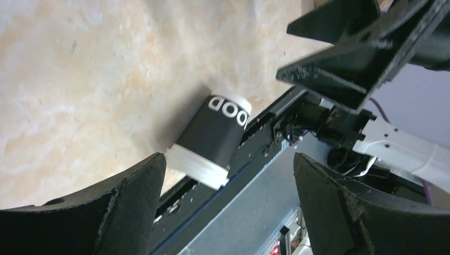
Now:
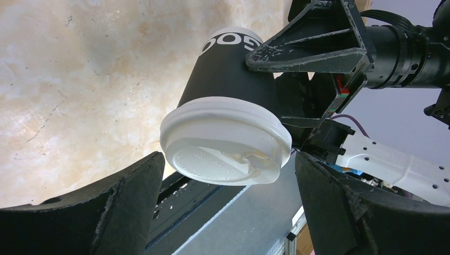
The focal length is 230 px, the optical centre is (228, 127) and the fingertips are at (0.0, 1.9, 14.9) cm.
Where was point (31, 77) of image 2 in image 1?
[45, 110]
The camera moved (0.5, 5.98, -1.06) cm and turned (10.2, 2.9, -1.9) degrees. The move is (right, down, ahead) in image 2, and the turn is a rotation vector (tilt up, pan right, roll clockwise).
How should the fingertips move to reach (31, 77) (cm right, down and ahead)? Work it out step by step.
In image 1: (45, 110)
Lens distortion: small
With the camera's turn undone = (45, 110) rotated by (-10.2, -2.9, 1.9) degrees = (25, 145)
Parallax in y = 145 - 77 = 68 px
Pixels from centre = 145 - 127 = 18 px
Depth = (focal length * move down - pixels from centre * move ahead) / parallax = (230 * 5.98 - 18 * (-1.06)) / 68 = (1375.4 - (-19.08)) / 68 = 1394.48 / 68 = 20.5 cm
Right of the camera: about -17.9 cm
Down from the camera: about -4.6 cm
From the fingertips = (right, down, depth) - fingertips = (-17.9, -4.6, 20.5) - (0.0, 1.9, 14.9) = (-17.9, -6.5, 5.6) cm
Between the fingers? no
